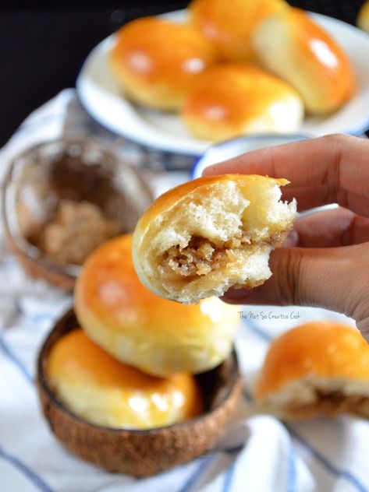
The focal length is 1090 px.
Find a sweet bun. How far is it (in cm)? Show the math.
Position in the image: (148, 318)
Edges: (78, 279), (225, 359)
Span in pixels = sqrt((225 - 78)^2 + (359 - 279)^2) = 167 px
True span: about 9.0 cm
Depth = focal length * true span / span in pixels = 1090 * 9.0 / 167 = 58.7 cm
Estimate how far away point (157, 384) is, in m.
0.605
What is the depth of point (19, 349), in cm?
67.7
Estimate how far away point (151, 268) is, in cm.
49.3
